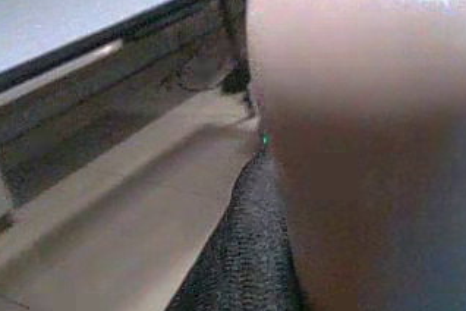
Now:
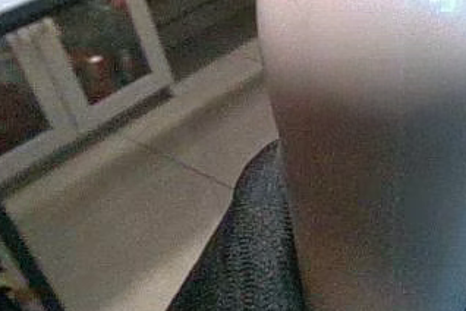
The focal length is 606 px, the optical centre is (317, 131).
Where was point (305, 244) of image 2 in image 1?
on the gripper
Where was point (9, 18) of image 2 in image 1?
out of view
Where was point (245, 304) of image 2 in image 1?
on the gripper
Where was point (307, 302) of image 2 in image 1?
on the gripper
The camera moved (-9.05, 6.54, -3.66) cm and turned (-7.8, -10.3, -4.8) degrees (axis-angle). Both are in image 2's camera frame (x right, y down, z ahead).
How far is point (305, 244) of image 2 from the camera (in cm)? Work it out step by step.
Same point in image 1: it moves with the camera, so can't triangulate
Estimated depth ≈ 6.0 cm
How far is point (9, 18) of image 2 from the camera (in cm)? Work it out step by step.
Same point in image 1: out of view, so can't triangulate
Estimated depth ≈ 64.5 cm
